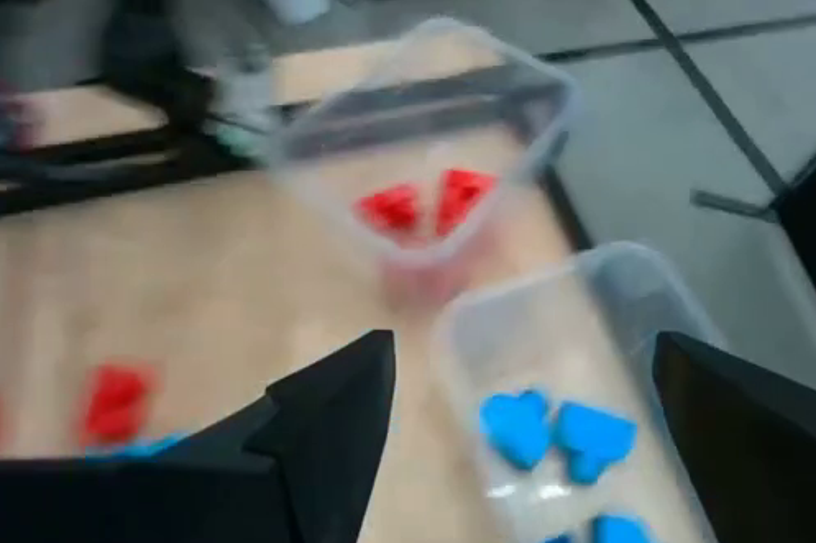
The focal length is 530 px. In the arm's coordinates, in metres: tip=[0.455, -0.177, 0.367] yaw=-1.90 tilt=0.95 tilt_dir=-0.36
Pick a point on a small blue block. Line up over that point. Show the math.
Small blue block: at (613, 527)
Spot straight below the gripper: (480, 539)
Offset right in the image: about 0.100 m
Offset up in the image: about 0.005 m
Image right, in the arm's axes = (cos(yaw), sin(yaw)) = (cos(-1.90), sin(-1.90)) = (-0.323, -0.946)
Image up, in the arm's axes = (-sin(yaw), cos(yaw)) = (0.946, -0.323)
Move = offset right * image right + offset up * image up = 0.100 * (-0.323, -0.946) + 0.005 * (0.946, -0.323) = (-0.028, -0.096) m
Goal = tip + move = (0.455, -0.177) + (-0.028, -0.096) = (0.427, -0.273) m
Distance to move = sqrt((-0.028)^2 + (-0.096)^2) = 0.100 m
Lined up before the move (within 0.02 m)? 0.100 >= 0.02, so no
